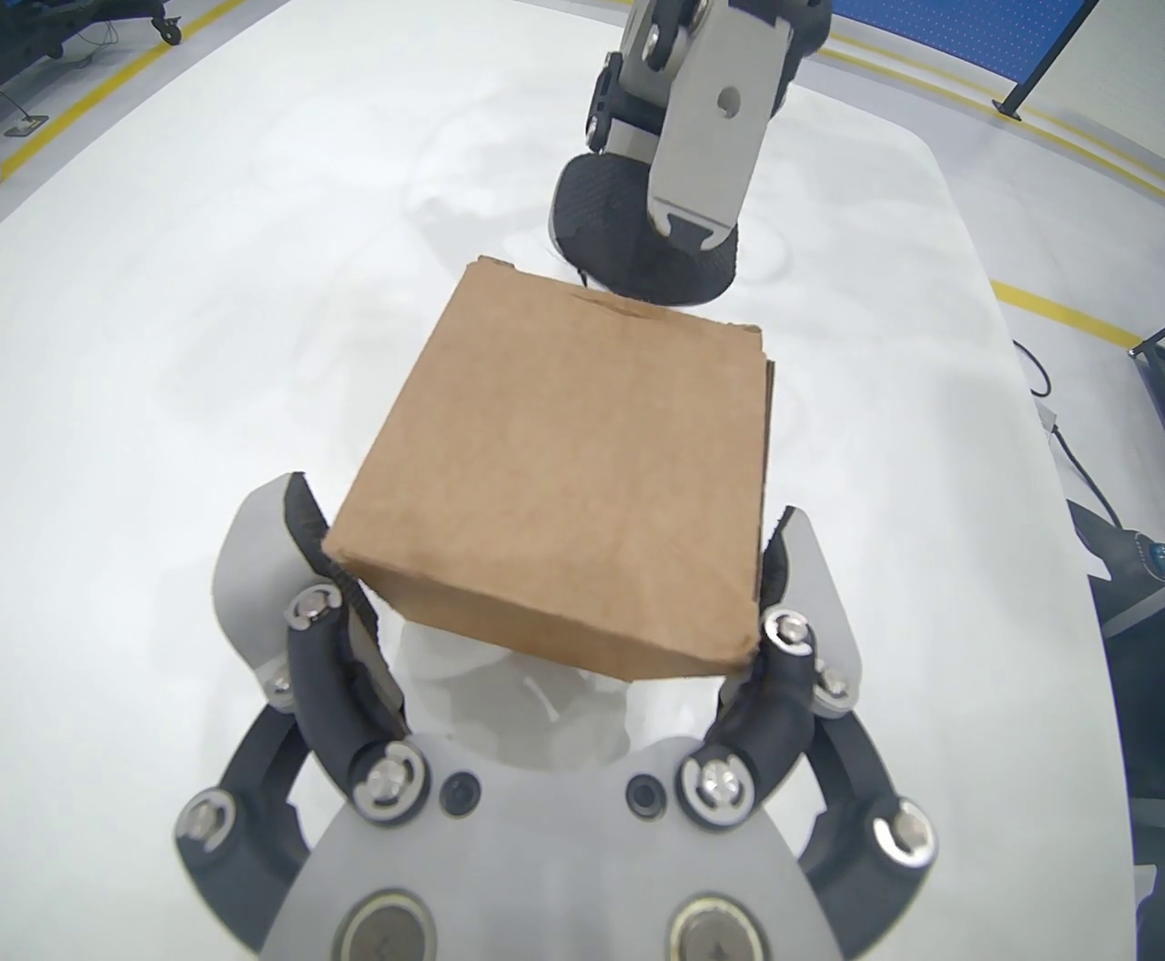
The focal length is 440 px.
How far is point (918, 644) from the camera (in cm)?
16.9
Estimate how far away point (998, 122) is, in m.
1.864
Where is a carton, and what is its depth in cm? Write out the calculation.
Position in the image: (575, 473)
Opposite edges: (384, 424), (762, 523)
Apparent span = √((762 − 384)² + (523 − 424)²) = 391 px
Physical span ≈ 8.1 cm
Depth = focal length × physical span / apparent span = 440 × 8.1 / 391 = 9.1 cm
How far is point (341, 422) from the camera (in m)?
0.175
